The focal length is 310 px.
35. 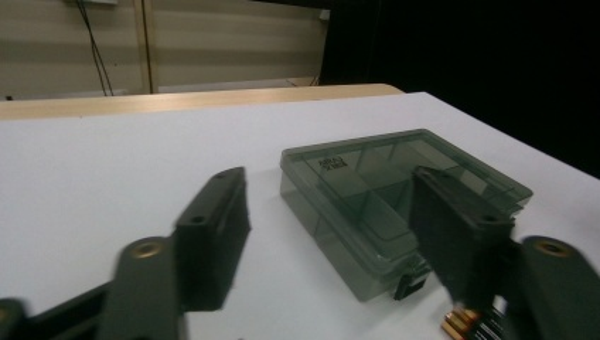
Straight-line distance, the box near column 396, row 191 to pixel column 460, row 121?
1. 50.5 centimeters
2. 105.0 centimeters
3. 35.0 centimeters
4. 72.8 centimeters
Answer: 3. 35.0 centimeters
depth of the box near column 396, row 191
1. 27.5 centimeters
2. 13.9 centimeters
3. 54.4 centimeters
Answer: 1. 27.5 centimeters
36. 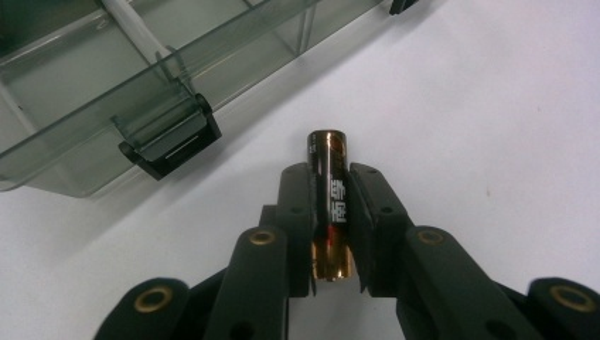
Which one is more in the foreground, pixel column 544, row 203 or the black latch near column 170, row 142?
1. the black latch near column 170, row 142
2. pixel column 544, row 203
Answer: 1. the black latch near column 170, row 142
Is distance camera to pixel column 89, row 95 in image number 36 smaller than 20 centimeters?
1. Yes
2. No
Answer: 1. Yes
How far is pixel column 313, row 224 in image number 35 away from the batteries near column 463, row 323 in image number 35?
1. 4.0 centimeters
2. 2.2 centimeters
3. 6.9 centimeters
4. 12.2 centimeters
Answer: 4. 12.2 centimeters
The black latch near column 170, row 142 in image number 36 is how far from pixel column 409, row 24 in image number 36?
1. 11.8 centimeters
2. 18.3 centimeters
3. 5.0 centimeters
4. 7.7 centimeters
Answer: 1. 11.8 centimeters
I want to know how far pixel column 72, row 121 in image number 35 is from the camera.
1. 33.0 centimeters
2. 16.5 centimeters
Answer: 1. 33.0 centimeters
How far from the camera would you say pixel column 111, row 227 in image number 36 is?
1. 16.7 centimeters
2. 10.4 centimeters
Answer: 2. 10.4 centimeters
